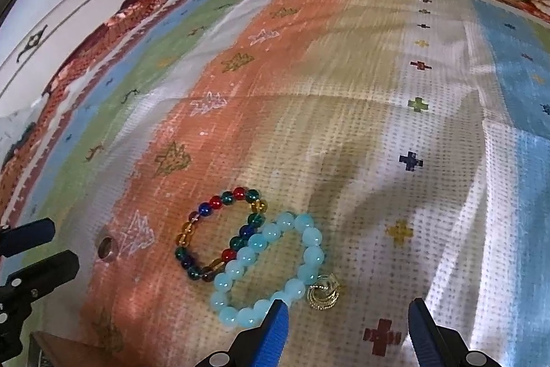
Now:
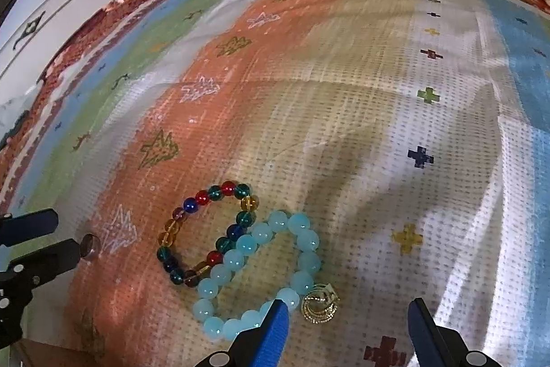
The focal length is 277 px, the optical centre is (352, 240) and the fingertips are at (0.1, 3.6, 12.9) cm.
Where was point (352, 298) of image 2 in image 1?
[352, 286]
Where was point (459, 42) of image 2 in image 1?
[448, 51]
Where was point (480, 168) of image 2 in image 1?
[465, 168]
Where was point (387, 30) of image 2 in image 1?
[380, 44]
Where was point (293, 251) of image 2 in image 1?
[299, 248]
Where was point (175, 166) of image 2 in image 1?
[189, 175]
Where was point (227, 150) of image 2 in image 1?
[236, 160]
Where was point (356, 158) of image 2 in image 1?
[353, 164]
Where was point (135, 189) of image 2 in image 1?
[151, 196]
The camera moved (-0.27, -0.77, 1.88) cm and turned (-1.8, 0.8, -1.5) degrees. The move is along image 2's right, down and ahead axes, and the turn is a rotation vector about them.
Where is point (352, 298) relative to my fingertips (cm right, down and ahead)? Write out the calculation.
Match in image 1: (352, 286)
Lens distortion: small
Without the rotation = (352, 286) rotated by (1.8, -0.8, 1.5) degrees = (347, 277)
Parallax in y = 277 - 298 = -21 px
Pixels from centre = 277 - 240 = 37 px
Depth = (focal length · move down - pixels from centre · move ahead) / parallax = (277 · (-0.77) - 37 · 1.88) / (-21) = (-213.29 - 69.56) / (-21) = -282.85 / (-21) = 13.5 cm
Right of the camera = (x - centre x) · depth / focal length = (352 - 352) · 13.5 / 277 = 0.0 cm
Down from the camera = (y - centre y) · depth / focal length = (298 - 240) · 13.5 / 277 = 2.8 cm
Offset = (right, down, depth) - fingertips = (0.0, 2.8, 13.5) - (0.1, 3.6, 12.9) = (-0.1, -0.8, 0.6) cm
Between the fingers? maybe
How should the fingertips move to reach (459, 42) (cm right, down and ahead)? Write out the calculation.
Match in image 1: (448, 51)
Lens distortion: too large to triangulate
Estimated depth ≈ 20.9 cm
Right of the camera ≈ 10.7 cm
Down from the camera ≈ -19.9 cm
Offset = (right, down, depth) - fingertips = (10.7, -19.9, 20.9) - (0.1, 3.6, 12.9) = (10.6, -23.5, 8.0) cm
Between the fingers? no
